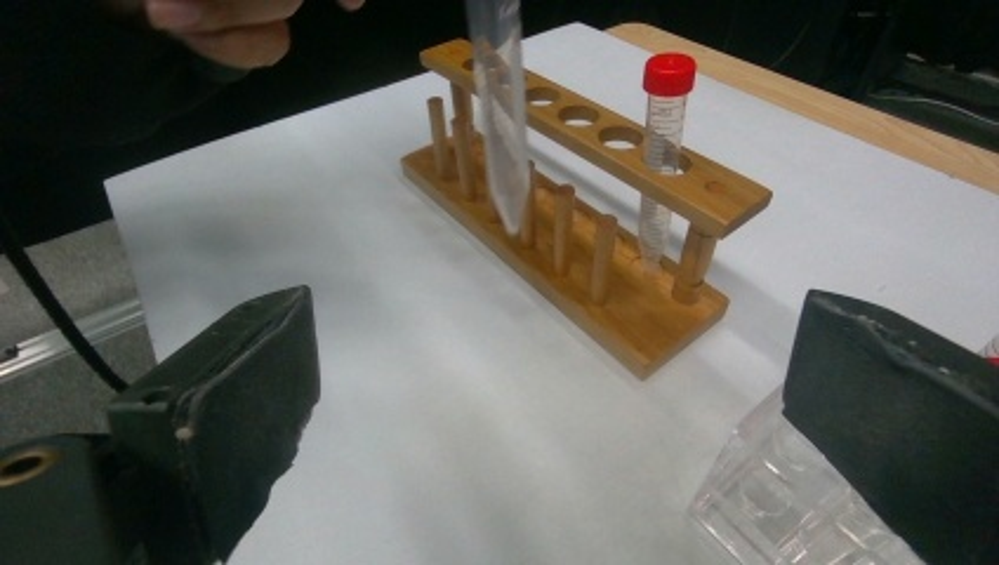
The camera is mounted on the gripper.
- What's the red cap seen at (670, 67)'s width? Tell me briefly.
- Looks like 1.9 centimeters.
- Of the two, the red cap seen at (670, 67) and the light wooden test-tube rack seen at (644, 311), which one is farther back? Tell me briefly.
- My answer is the light wooden test-tube rack.
